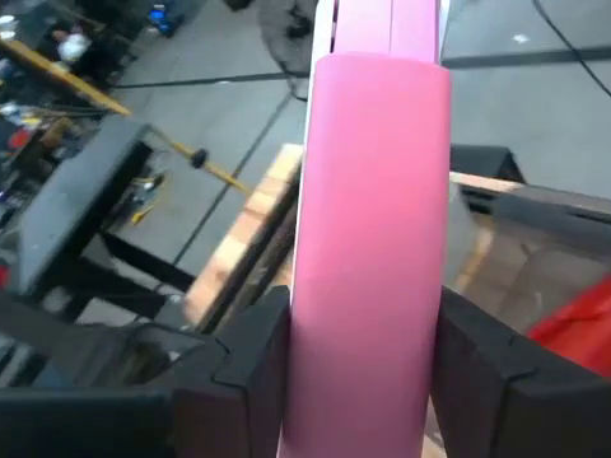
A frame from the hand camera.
Let me know the depth of point <117, 291>. Answer in cm. Digits only. Answer: 100.9
distance from camera to point <106, 289>, in cm? Digits only. Answer: 99.9
Does point <503, 34> appear closer to the camera than point <299, 36> in this picture? Answer yes or no. Answer: Yes.
For this photo, is point <308, 42> or point <457, 349> closer to the camera? Answer: point <457, 349>
Please tell me the depth of point <372, 190> as seen from the camera. Answer in cm. Digits only. Answer: 8.6
How far apart, point to point, are point <503, 34> and point <117, 291>, in cm? Digits only. Answer: 180.2
